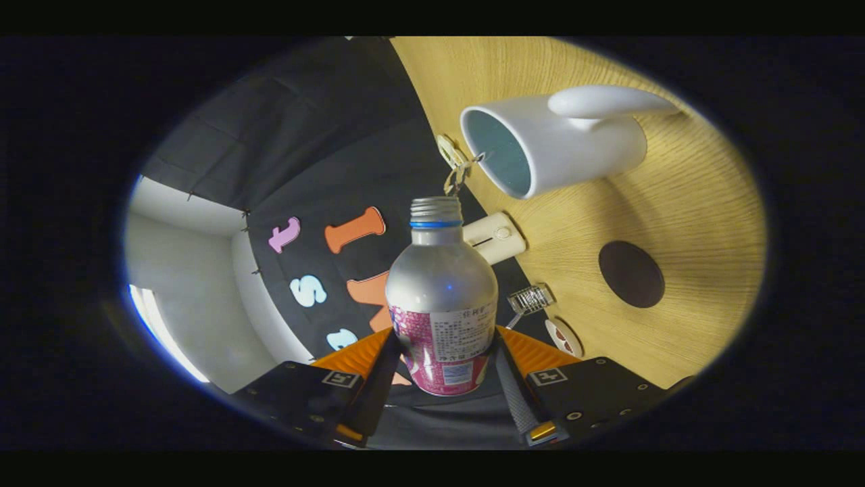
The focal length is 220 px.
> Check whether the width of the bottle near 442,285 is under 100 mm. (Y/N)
Y
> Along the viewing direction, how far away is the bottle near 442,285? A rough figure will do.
~101 mm
